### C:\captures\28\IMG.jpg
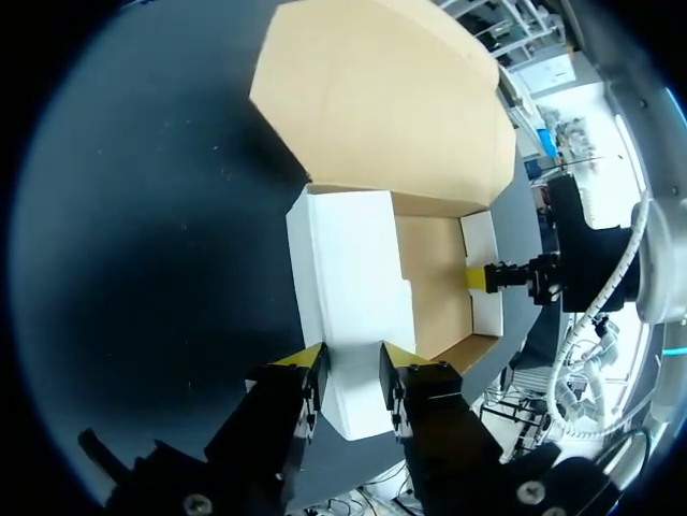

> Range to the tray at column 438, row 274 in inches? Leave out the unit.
8.2
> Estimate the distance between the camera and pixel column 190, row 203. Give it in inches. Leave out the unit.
4.2
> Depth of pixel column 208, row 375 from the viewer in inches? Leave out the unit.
4.2
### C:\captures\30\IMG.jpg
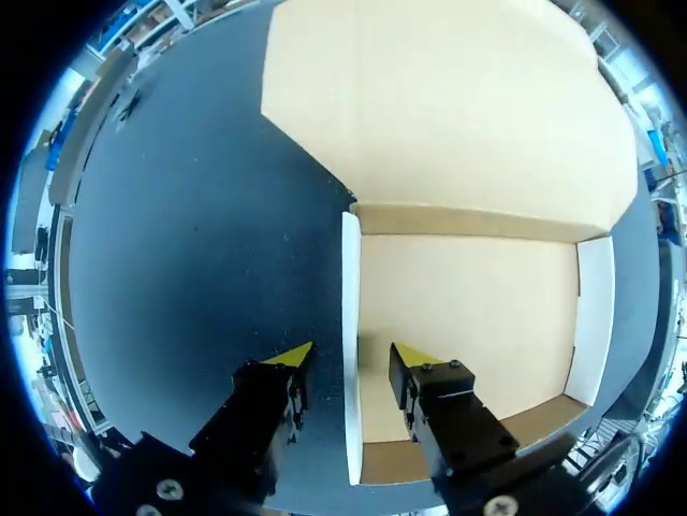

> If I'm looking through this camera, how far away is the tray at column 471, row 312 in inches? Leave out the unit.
4.8
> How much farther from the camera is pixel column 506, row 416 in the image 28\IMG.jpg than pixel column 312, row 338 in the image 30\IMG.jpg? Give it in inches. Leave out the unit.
48.6
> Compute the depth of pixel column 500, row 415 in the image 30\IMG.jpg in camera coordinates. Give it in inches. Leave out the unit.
4.5
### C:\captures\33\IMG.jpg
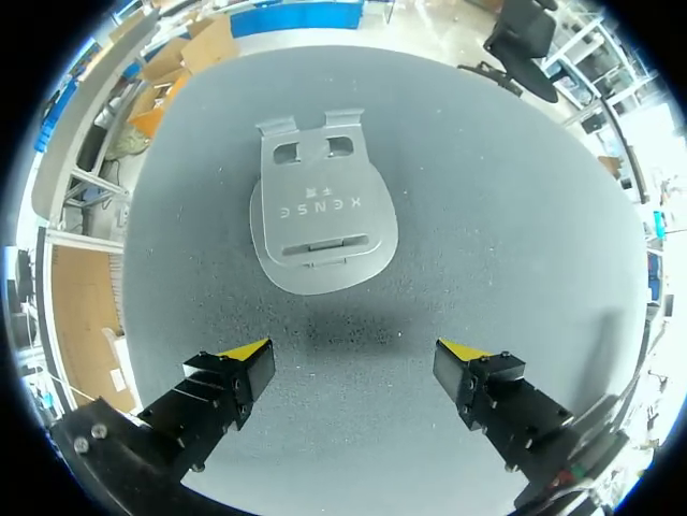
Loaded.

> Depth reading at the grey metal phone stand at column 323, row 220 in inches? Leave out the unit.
4.2
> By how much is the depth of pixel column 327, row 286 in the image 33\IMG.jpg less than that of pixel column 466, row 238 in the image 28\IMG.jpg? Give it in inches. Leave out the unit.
4.2
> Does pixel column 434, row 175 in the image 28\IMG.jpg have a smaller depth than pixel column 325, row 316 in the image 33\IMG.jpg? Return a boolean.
False
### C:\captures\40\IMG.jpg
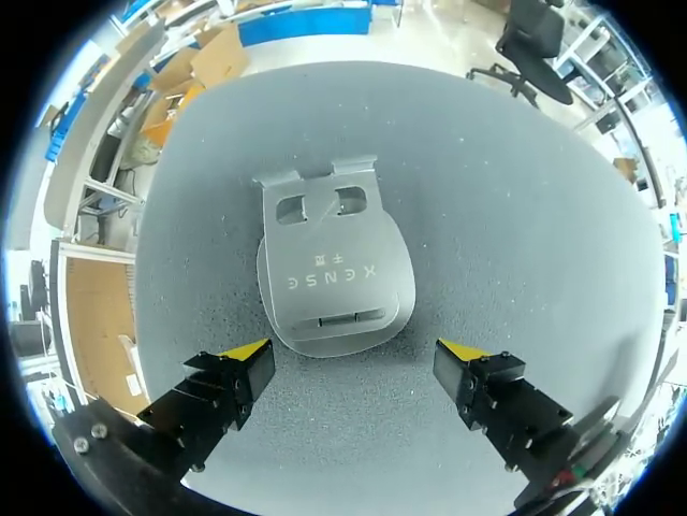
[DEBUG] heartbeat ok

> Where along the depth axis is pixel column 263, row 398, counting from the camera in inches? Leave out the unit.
4.6
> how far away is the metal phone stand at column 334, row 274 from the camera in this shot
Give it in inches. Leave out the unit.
4.0
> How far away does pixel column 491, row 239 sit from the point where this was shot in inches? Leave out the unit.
5.0
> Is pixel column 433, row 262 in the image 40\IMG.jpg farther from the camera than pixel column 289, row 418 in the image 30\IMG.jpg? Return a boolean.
True
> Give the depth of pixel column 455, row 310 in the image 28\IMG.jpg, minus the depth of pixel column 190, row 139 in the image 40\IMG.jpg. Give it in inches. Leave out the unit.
3.6
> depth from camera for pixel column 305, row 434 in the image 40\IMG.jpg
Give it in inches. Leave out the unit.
4.6
